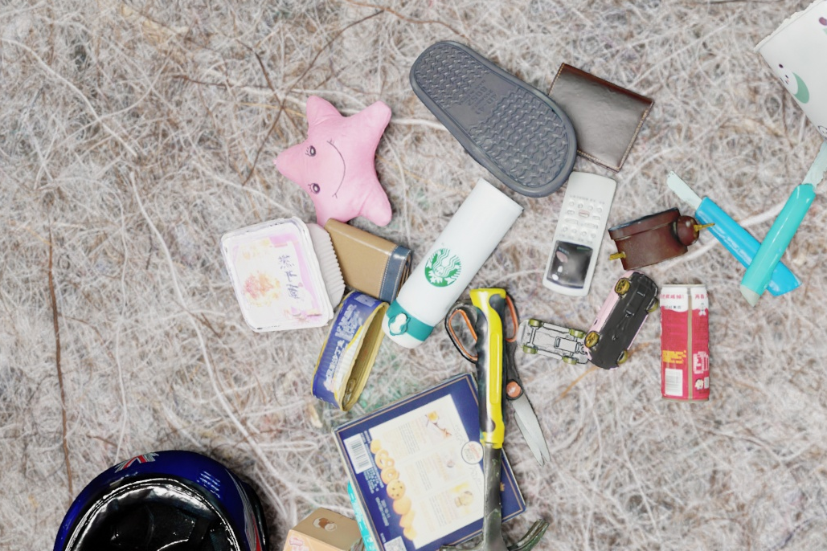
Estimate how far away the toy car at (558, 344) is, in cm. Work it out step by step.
Opposite edges: (518, 333), (587, 349)
Real size parallel to the image plane ≈ 8.6 cm
Apparent size = sqrt((587 - 518)^2 + (349 - 333)^2) = 71 px
Focal length ≈ 740 px
Depth = focal length * real size / apparent size = 740 * 8.6 / 71 = 89.6 cm
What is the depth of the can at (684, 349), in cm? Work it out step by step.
Opposite edges: (684, 284), (686, 400)
Real size parallel to the image plane ≈ 13.3 cm
Apparent size = sqrt((686 - 684)^2 + (400 - 284)^2) = 116 px
Depth = focal length * real size / apparent size = 740 * 13.3 / 116 = 84.8 cm
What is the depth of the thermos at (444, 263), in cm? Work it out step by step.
Opposite edges: (503, 192), (394, 342)
Real size parallel to the image plane ≈ 22.7 cm
Apparent size = sqrt((503 - 394)^2 + (342 - 192)^2) = 185 px
Depth = focal length * real size / apparent size = 740 * 22.7 / 185 = 90.8 cm
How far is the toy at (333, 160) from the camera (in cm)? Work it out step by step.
Opposite edges: (321, 97), (321, 226)
Real size parallel to the image plane ≈ 16.4 cm
Apparent size = 226 - 97 = 129 px
Depth = focal length * real size / apparent size = 740 * 16.4 / 129 = 94.1 cm
